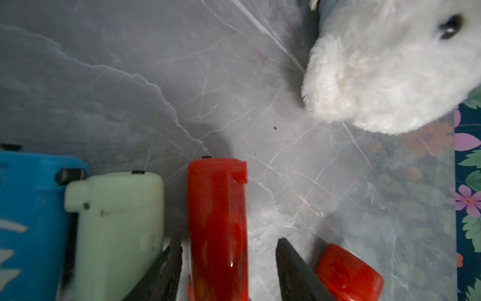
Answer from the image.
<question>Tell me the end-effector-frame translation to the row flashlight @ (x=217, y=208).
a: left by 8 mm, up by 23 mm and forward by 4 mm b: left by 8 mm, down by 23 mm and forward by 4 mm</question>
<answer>a</answer>
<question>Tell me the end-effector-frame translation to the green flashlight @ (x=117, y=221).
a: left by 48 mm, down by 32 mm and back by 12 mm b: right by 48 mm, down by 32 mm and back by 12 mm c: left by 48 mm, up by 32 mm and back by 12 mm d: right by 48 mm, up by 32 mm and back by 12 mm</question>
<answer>c</answer>
